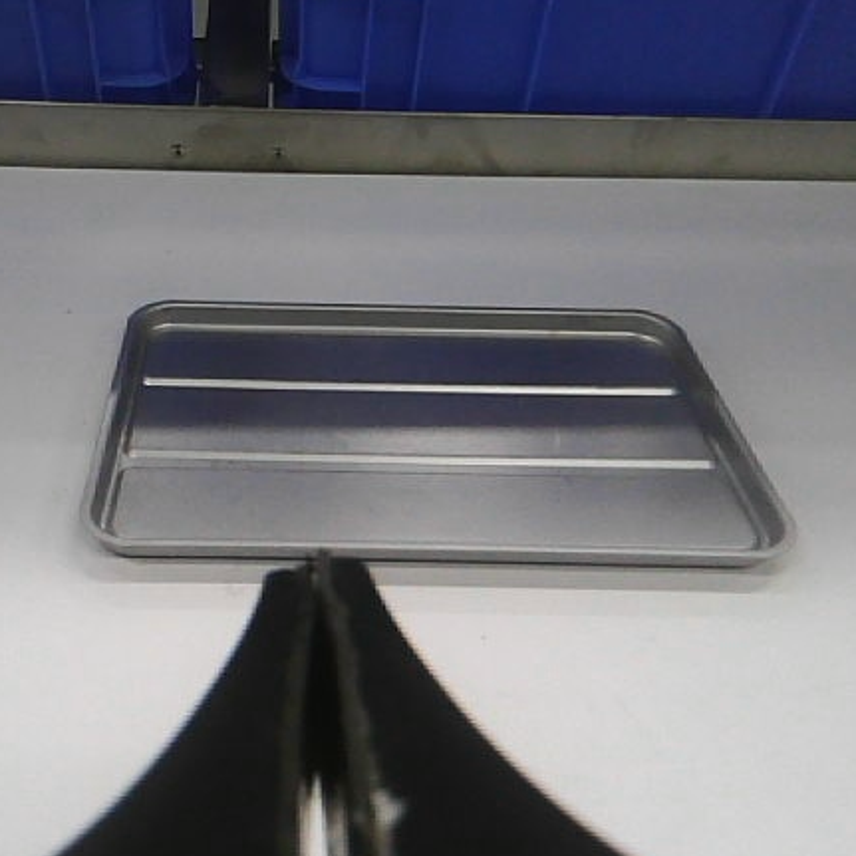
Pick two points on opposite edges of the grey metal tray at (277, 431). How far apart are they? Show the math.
Real span ≈ 23.8 cm
Edges: (103, 428), (741, 439)
Span in the image = √((741 − 103)² + (439 − 428)²) = 638 px
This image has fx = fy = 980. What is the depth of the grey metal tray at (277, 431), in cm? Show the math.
Distance = focal length × real span ÷ span in the image = 980 × 23.8 ÷ 638 = 36.6 cm
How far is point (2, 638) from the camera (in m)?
0.29
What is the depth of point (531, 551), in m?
0.32
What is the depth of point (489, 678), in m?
0.29
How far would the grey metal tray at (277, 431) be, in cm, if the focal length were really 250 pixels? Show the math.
Distance = focal length × real span ÷ span in the image = 250 × 23.8 ÷ 638 = 9.3 cm
